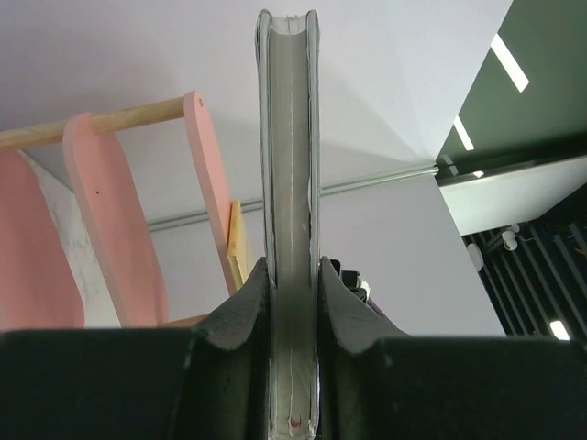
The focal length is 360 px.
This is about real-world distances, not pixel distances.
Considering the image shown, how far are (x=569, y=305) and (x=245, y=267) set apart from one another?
7.808 ft

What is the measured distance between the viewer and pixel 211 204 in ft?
1.630

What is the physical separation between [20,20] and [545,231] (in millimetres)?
2605

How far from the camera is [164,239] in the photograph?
1.025m

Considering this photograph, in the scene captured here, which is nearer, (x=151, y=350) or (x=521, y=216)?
(x=151, y=350)

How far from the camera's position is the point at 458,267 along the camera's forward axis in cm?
95.2

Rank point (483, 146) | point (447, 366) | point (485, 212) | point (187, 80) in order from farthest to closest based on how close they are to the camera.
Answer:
point (485, 212), point (483, 146), point (187, 80), point (447, 366)

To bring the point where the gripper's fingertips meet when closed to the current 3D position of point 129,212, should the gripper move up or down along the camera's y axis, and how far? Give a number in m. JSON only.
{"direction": "up", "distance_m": 0.034}

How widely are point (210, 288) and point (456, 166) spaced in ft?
3.602

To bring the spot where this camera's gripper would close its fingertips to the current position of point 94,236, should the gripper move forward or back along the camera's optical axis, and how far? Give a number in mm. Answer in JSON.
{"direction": "forward", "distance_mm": 342}

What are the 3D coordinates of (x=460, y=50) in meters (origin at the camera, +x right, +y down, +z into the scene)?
(0.320, -0.337, 0.702)

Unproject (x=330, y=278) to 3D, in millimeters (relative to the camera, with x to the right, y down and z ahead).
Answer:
(11, 19, 120)

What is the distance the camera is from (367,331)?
0.253 ft

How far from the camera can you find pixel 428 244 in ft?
3.217

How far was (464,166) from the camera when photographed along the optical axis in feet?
4.842

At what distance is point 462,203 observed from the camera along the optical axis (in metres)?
1.672

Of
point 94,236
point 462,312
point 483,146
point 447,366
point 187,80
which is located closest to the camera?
point 447,366

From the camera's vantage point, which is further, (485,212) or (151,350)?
(485,212)

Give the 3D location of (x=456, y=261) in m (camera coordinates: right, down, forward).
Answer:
(0.422, 0.108, 0.958)

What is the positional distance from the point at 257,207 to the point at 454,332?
620 mm

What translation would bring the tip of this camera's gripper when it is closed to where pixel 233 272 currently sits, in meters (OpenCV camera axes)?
(-0.088, 0.051, 0.340)

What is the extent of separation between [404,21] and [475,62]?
0.222 meters

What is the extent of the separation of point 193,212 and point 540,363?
1054 millimetres

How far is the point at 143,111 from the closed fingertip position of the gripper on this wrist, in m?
0.475

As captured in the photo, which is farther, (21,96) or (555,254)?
(555,254)

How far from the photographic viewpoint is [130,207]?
0.611 meters

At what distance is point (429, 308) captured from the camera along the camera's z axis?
910 millimetres
